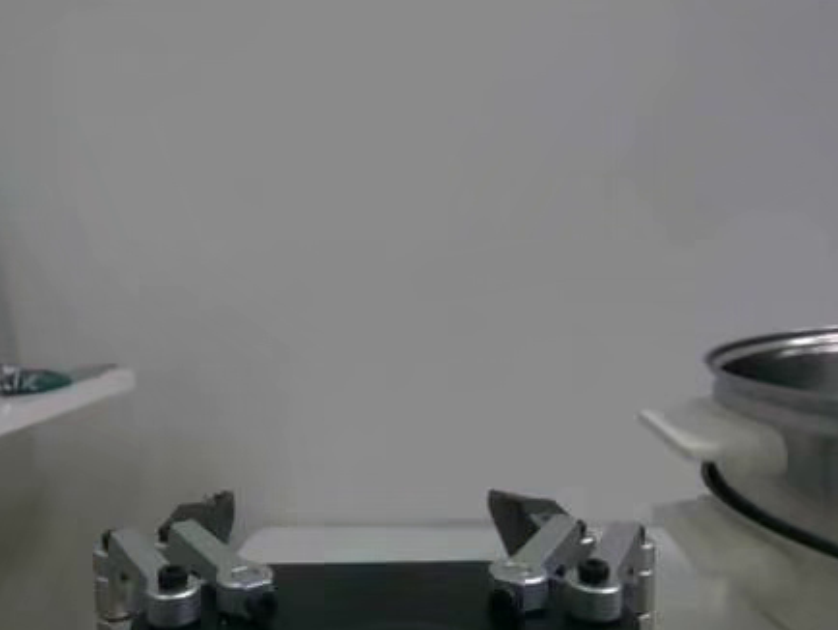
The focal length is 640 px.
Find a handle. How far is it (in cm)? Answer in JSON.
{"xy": [707, 433], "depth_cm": 32.2}
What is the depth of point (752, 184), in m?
0.600
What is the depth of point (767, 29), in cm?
57.7
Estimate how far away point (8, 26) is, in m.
0.791
